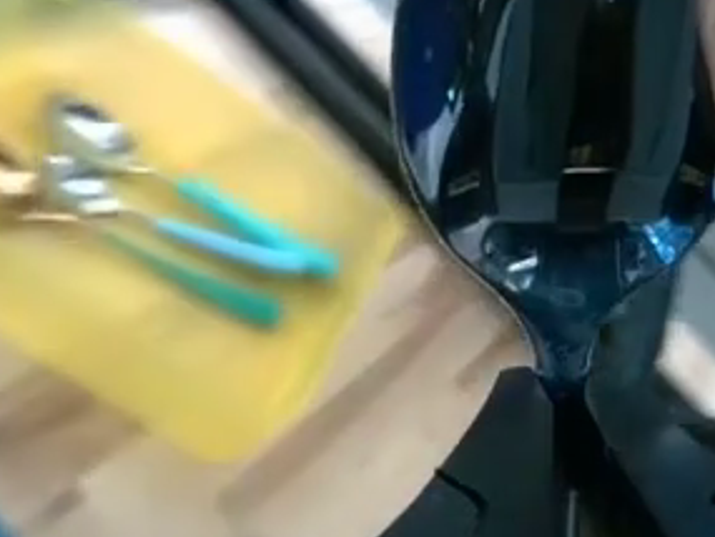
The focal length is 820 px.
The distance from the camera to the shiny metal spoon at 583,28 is 8.8 centimetres.
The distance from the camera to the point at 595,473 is 8.1 centimetres.
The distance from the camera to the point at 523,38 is 9.0 centimetres.
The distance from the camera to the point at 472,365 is 55.7 centimetres.
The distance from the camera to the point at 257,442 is 44.2 centimetres.
